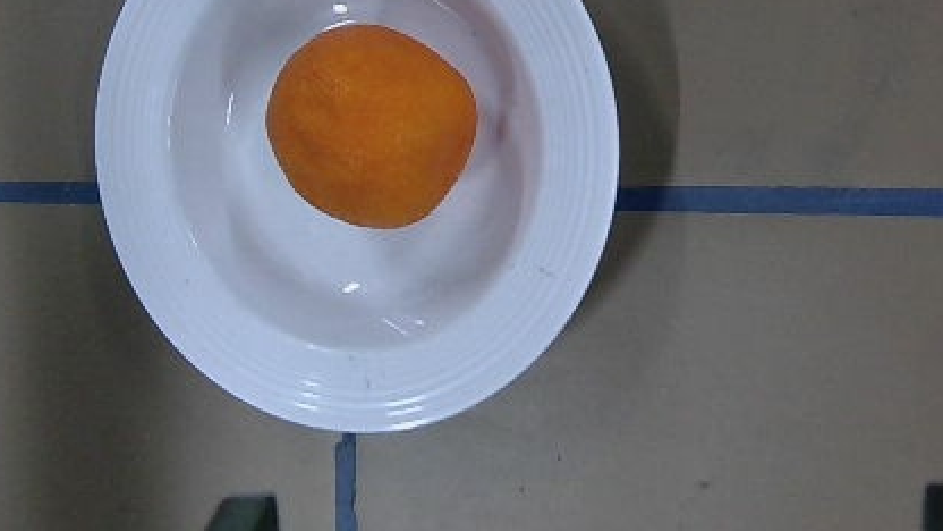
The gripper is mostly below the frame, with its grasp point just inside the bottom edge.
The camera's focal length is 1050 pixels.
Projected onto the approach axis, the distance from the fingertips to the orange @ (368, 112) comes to 8 inches.
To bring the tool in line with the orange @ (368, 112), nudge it left.
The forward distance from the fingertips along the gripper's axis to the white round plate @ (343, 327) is 10 inches.
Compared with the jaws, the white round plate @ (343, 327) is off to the left.
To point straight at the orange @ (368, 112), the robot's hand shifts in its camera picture up.
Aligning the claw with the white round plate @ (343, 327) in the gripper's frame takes 3 inches to the left and 2 inches down.
